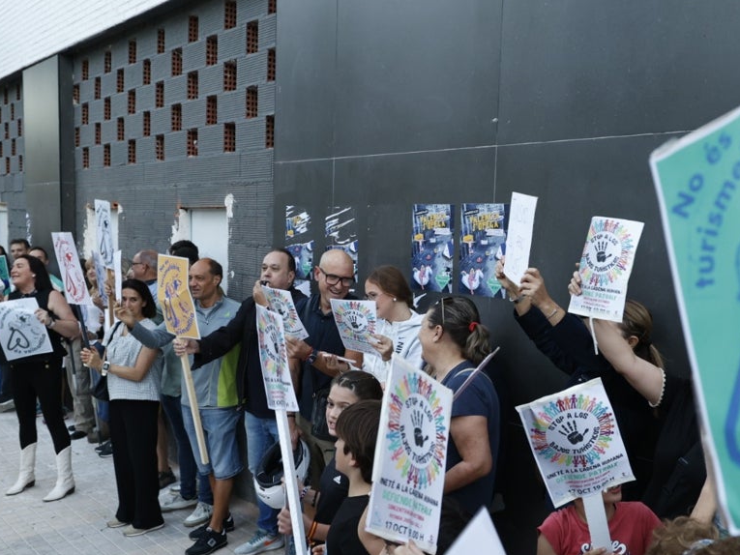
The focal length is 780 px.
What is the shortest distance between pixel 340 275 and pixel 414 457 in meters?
2.97

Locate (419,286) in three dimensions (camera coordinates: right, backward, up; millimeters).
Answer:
(324, -5108, -63)

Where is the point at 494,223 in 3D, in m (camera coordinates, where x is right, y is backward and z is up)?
(0.73, -4.58, 0.31)

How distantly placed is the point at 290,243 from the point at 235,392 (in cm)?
131

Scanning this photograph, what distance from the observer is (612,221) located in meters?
3.51

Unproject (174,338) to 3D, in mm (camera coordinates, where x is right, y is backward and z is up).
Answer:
(-1362, -5392, -430)

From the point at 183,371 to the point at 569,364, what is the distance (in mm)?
3130

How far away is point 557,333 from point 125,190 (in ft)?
22.2

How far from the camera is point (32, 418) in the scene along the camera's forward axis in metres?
6.52

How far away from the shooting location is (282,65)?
21.1ft

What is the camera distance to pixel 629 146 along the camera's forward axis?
12.5 ft

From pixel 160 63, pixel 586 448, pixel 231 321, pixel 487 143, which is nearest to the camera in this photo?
pixel 586 448

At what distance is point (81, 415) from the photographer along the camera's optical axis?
8.61m

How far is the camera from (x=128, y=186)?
9101 millimetres

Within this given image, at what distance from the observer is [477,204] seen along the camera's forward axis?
4695 mm

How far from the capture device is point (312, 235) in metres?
6.09

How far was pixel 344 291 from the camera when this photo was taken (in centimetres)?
518

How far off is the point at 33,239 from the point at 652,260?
967 cm

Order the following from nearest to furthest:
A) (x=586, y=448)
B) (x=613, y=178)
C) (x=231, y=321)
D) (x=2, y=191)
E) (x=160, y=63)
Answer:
1. (x=586, y=448)
2. (x=613, y=178)
3. (x=231, y=321)
4. (x=160, y=63)
5. (x=2, y=191)

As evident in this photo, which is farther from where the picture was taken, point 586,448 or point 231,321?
point 231,321

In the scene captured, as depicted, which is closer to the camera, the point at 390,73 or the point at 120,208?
the point at 390,73

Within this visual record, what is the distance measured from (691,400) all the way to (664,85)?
4.86 feet

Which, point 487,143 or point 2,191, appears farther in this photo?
point 2,191
